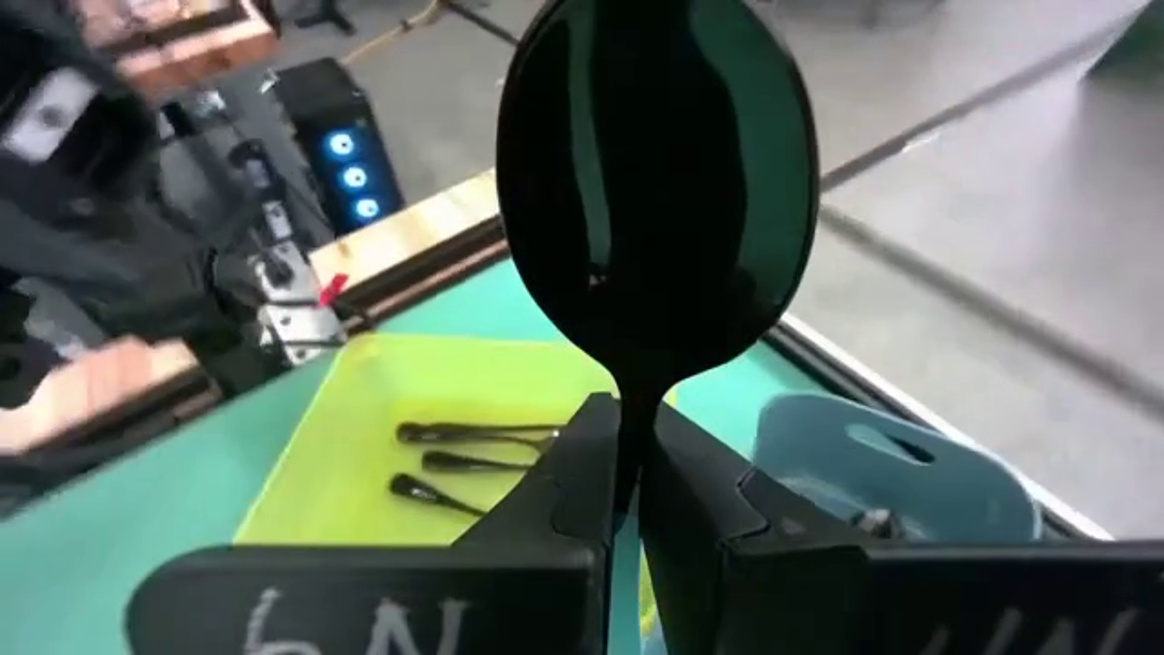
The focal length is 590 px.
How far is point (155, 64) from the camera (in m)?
0.964
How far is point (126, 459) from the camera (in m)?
0.477
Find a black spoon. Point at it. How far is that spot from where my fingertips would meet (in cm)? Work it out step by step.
Where the fingertips would meet: pixel (638, 423), depth ≈ 10.9 cm
Black spoon: pixel (657, 139), depth ≈ 8.4 cm
Ahead = object depth − fingertip depth = 8.4 − 10.9 = -2.5 cm
Right of the fingertips ≈ 0.0 cm
Down from the fingertips ≈ -4.5 cm
Total distance = √(ahead² + right² + down²) = √((-2.5)² + 0.0² + (-4.5)²) = 5.1 cm
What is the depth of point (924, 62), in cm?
245.8
